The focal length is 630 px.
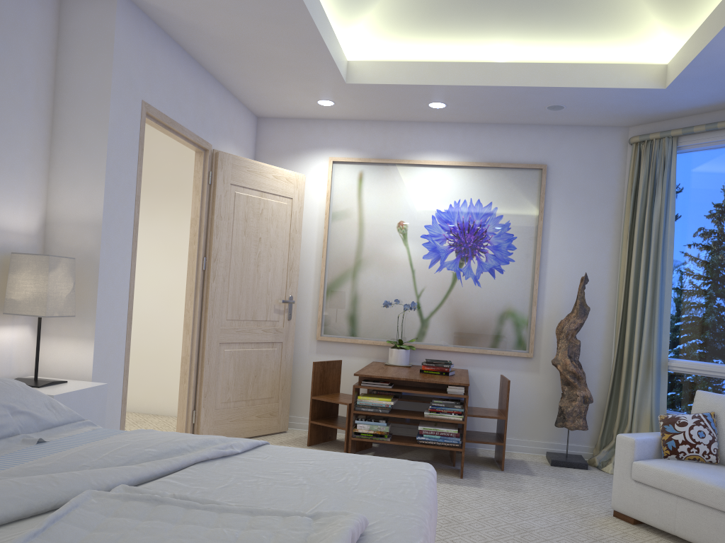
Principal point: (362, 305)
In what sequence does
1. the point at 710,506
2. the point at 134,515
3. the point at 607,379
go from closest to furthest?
the point at 134,515, the point at 710,506, the point at 607,379

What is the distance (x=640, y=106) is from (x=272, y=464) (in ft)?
11.6

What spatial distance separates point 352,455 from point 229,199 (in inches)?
101

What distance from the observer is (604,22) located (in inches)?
149

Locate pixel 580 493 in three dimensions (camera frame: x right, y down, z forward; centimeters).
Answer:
(132, 114, 380)

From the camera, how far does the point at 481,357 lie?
4.82 m

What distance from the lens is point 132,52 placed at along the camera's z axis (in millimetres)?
3187

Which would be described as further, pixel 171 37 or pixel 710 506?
pixel 171 37

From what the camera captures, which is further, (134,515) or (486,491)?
(486,491)

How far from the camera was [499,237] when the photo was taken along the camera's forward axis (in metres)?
4.79

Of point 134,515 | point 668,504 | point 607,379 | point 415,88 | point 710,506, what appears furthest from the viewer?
point 607,379

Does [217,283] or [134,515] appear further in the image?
[217,283]

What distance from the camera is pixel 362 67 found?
4.12 metres

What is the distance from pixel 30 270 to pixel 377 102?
8.83 ft

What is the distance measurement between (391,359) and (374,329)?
12.8 inches

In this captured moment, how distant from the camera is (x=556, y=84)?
12.9 ft

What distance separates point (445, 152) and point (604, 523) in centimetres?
289

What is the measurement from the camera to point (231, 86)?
437 centimetres

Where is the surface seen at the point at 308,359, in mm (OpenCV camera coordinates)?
(-435, 438, 5036)

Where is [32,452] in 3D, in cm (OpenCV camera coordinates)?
(-109, 49, 207)

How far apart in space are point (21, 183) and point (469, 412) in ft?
9.82

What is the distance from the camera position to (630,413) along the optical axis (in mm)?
4416

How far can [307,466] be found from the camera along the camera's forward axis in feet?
6.83
